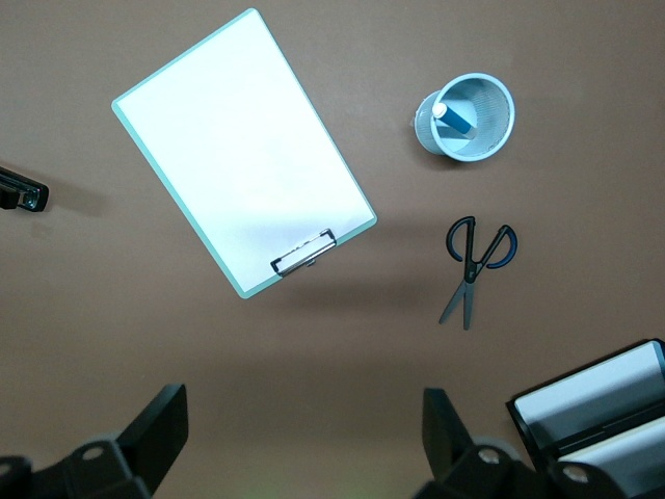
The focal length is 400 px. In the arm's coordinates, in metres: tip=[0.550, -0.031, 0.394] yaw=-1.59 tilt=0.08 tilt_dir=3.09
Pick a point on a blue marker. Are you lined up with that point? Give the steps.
Blue marker: at (442, 111)
Spot straight below the gripper: (324, 238)
Error right in the image ≈ 0.125 m
Error up in the image ≈ 0.149 m
Image right, in the arm's axes = (cos(yaw), sin(yaw)) = (cos(-1.59), sin(-1.59)) = (-0.019, -1.000)
Image up, in the arm's axes = (-sin(yaw), cos(yaw)) = (1.000, -0.019)
Move = error right × image right + error up × image up = 0.125 × (-0.019, -1.000) + 0.149 × (1.000, -0.019) = (0.147, -0.128) m
New position = tip + move = (0.550, -0.031) + (0.147, -0.128) = (0.697, -0.159) m
Distance to move = √(0.147² + (-0.128)²) = 0.195 m
Lined up (within 0.02 m)? 0.195 ≥ 0.02, so no
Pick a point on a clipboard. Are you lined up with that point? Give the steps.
Clipboard: at (224, 124)
Spot straight below the gripper: (324, 238)
Error right in the image ≈ -0.127 m
Error up in the image ≈ 0.151 m
Image right, in the arm's axes = (cos(yaw), sin(yaw)) = (cos(-1.59), sin(-1.59)) = (-0.019, -1.000)
Image up, in the arm's axes = (-sin(yaw), cos(yaw)) = (1.000, -0.019)
Move = error right × image right + error up × image up = -0.127 × (-0.019, -1.000) + 0.151 × (1.000, -0.019) = (0.153, 0.124) m
New position = tip + move = (0.550, -0.031) + (0.153, 0.124) = (0.703, 0.093) m
Distance to move = √(0.153² + 0.124²) = 0.197 m
Lined up (within 0.02 m)? 0.197 ≥ 0.02, so no
